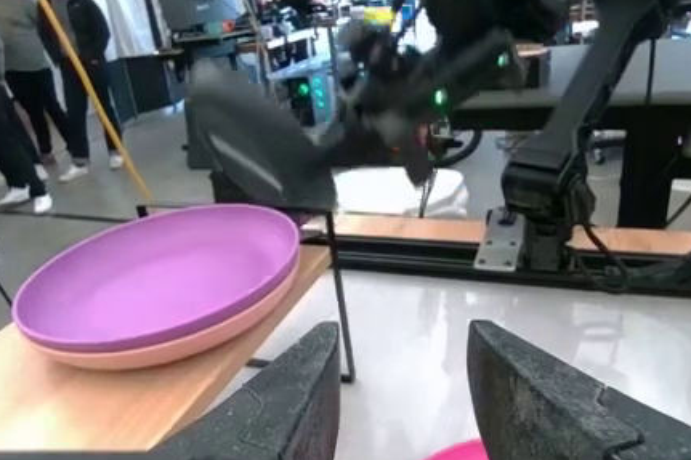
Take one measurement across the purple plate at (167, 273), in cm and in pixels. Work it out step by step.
Real size ~ 18.5 cm
Edge pixels: (16, 321), (298, 237)
Size in pixels = sqrt((298 - 16)**2 + (321 - 237)**2) = 294 px
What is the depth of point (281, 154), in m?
0.40
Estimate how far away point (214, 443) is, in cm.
6.0
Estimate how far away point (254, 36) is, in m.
3.83
